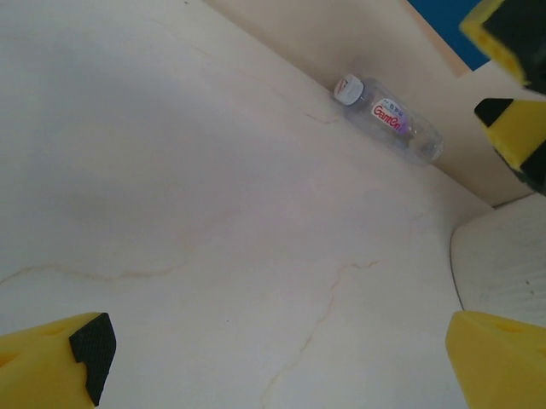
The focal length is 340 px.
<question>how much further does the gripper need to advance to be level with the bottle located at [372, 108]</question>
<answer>Approx. 0.335 metres</answer>
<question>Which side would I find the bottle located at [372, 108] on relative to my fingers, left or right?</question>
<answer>Right</answer>
